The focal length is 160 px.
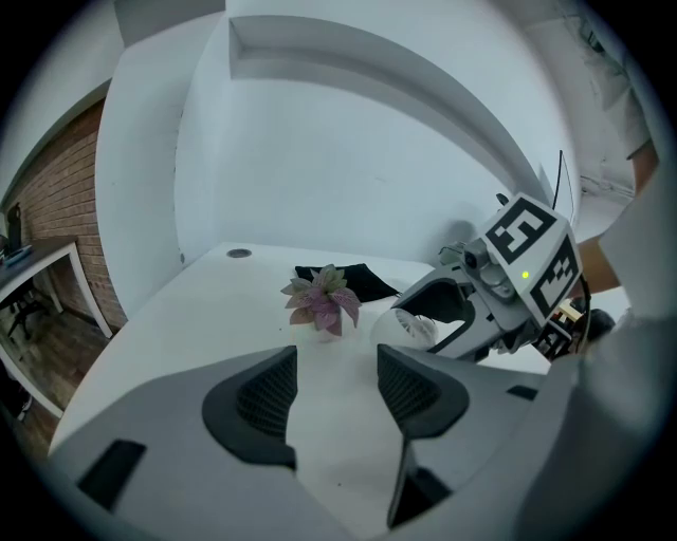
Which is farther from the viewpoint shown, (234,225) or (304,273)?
(234,225)

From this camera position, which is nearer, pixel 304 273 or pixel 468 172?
pixel 304 273

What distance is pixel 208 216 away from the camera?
45.6cm

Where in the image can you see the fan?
(415, 329)

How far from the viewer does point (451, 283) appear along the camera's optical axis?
0.16 metres

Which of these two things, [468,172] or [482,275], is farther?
[468,172]

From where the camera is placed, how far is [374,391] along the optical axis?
14.8cm

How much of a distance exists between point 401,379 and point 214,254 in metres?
0.50

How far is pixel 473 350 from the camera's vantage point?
0.317 feet

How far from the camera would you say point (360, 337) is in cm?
22.2

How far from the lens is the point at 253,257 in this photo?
40.7 centimetres

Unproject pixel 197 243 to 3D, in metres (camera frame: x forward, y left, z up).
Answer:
(0.408, 0.444, 0.082)

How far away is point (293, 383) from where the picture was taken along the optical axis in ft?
0.29

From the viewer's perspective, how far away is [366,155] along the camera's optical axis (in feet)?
1.63

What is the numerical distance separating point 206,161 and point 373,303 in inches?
25.33

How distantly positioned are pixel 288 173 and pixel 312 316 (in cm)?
51.1

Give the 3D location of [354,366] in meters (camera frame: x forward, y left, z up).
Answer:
(0.177, -0.022, -0.119)

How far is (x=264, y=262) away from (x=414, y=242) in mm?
623
